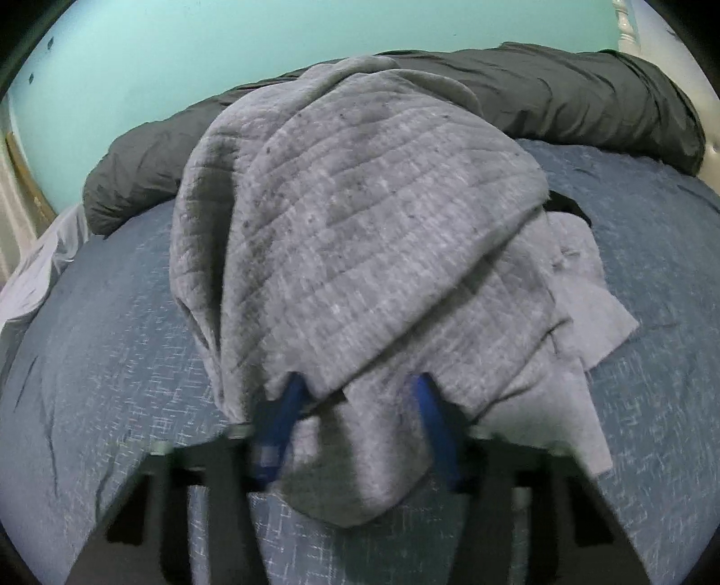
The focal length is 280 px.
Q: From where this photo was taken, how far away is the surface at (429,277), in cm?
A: 10.7 cm or so.
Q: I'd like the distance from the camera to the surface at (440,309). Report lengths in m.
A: It's 0.121 m away.
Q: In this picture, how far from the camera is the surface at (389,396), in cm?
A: Maybe 12.0 cm.
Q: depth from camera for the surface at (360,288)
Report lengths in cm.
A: That's 11.4 cm.
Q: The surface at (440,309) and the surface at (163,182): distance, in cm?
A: They're about 64.4 cm apart.
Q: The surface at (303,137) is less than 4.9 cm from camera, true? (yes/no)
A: No.
